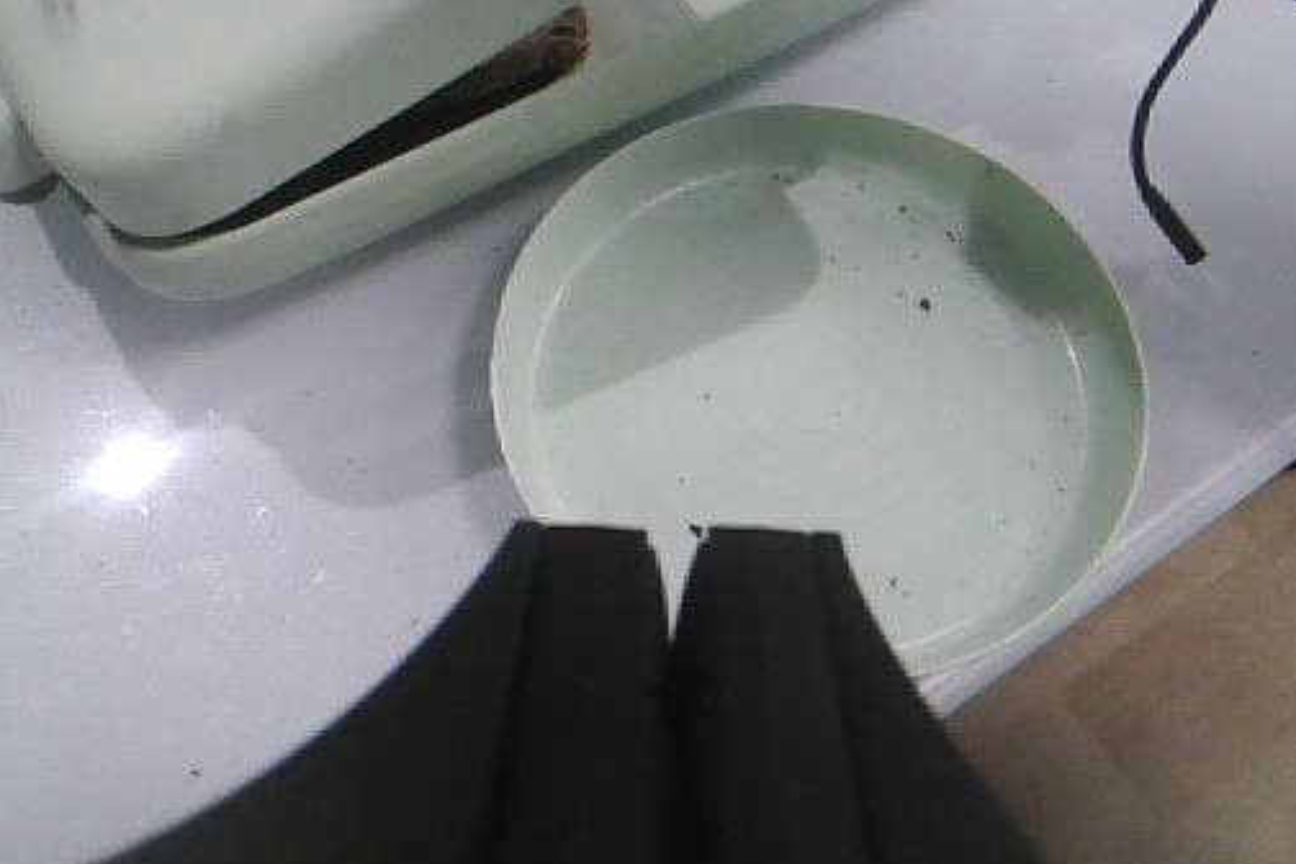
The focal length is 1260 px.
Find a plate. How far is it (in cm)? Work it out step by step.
Pixel: (793, 317)
Opposite edges: (517, 263), (1138, 475)
Apparent span = √((1138 − 517)² + (475 − 263)²) = 656 px
Physical span ≈ 18.4 cm
Depth = focal length × physical span ÷ apparent span = 1260 × 18.4 ÷ 656 = 35.3 cm
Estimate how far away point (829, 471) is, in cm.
35.8
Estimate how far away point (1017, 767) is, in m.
1.036
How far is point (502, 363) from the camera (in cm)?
35.5
